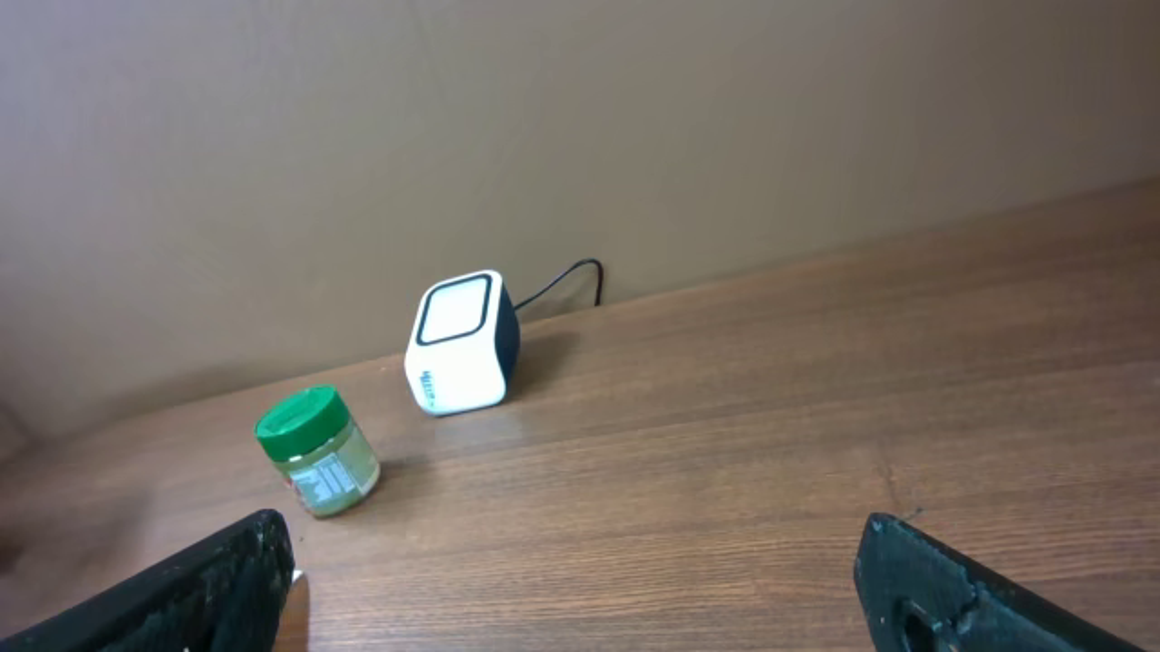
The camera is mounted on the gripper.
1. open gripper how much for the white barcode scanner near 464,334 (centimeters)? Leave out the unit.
10.5
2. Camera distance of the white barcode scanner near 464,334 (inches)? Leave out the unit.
20.6
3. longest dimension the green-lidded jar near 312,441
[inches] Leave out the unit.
3.9
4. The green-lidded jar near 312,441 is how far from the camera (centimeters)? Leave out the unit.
42.8
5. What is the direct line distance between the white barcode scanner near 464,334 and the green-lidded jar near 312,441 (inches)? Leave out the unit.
6.1
